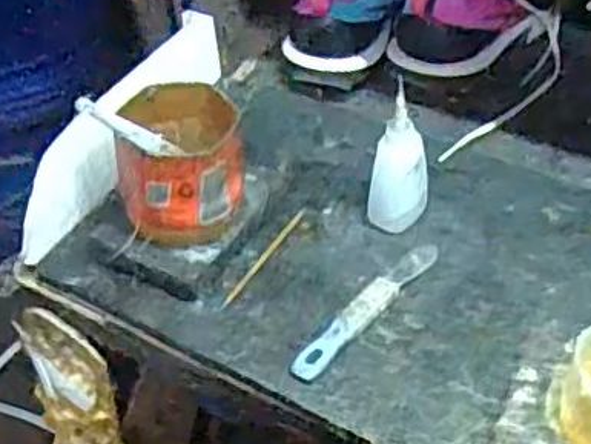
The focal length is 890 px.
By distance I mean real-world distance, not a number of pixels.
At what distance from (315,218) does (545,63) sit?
24.6cm

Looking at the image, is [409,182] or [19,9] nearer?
[409,182]

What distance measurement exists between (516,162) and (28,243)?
13.81 inches

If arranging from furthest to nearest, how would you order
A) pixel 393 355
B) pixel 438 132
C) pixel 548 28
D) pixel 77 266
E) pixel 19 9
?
pixel 19 9 > pixel 548 28 > pixel 438 132 > pixel 77 266 > pixel 393 355

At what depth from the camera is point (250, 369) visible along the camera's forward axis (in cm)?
53.1

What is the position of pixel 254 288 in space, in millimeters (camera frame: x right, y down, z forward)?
(-27, 43, 579)

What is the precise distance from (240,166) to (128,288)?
0.359ft

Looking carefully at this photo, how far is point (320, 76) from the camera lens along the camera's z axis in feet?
2.355

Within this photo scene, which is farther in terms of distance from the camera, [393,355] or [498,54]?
[498,54]

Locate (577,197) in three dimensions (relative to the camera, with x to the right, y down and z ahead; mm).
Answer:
(192, -16, 615)

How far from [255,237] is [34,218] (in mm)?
152

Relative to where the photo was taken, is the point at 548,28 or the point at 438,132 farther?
the point at 548,28

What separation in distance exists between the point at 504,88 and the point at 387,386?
29.6 cm

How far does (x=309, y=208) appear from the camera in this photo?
0.630 meters

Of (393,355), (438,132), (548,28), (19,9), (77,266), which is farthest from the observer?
(19,9)

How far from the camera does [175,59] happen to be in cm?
69.3

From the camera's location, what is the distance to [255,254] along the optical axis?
0.601 metres

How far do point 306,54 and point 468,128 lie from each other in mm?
140

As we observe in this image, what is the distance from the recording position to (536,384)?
0.506m

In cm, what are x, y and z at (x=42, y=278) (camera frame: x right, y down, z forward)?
(-17.4, 3.9, 60.3)

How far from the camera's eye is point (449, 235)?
1.978 ft

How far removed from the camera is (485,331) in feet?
1.807

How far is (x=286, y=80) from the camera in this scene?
0.718m
